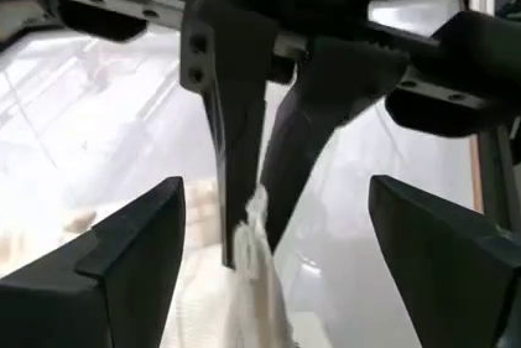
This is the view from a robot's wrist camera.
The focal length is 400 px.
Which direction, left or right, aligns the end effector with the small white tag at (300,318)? right
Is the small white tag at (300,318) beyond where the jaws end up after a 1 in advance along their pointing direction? yes
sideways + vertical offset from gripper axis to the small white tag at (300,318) right by 1.0 in; down by 4.9 in
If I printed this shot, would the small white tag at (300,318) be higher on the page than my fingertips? no
